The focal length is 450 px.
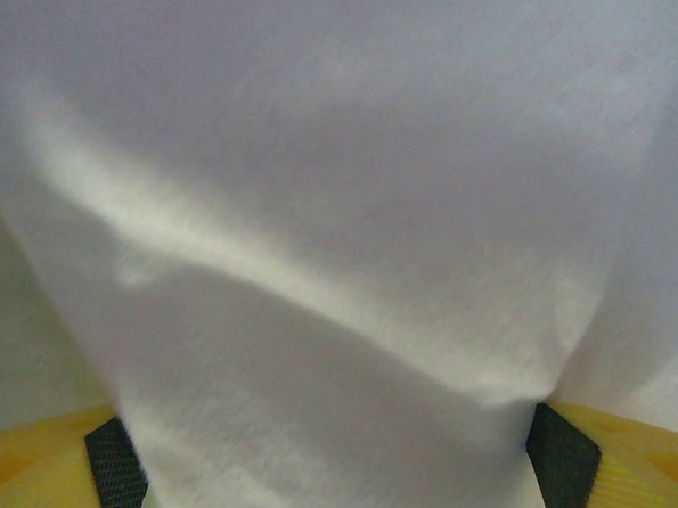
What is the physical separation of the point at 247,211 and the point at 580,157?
77mm

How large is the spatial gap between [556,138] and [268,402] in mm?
88

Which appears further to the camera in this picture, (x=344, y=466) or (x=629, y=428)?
(x=344, y=466)

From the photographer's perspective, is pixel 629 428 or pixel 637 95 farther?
pixel 637 95

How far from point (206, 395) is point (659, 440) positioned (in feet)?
0.274

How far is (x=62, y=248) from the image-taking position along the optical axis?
8.9 cm

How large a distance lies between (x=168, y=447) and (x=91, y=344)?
0.027 meters

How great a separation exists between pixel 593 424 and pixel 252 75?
90mm

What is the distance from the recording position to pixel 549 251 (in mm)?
105

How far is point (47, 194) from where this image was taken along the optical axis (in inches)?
3.41

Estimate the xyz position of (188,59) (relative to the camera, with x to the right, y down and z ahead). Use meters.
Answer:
(-0.029, -0.037, 0.085)

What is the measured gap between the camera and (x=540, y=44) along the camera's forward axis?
96mm

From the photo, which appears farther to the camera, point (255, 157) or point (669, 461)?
point (255, 157)

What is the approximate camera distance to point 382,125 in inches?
3.71

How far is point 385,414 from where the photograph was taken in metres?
0.101

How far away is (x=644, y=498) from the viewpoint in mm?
60

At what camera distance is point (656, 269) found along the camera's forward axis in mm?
110

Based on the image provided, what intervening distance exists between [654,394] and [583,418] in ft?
0.153

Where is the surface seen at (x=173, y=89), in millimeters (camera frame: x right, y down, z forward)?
(-32, -32, 86)

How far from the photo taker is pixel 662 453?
6.9 centimetres

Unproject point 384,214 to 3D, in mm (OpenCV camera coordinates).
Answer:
(10, -8, 97)
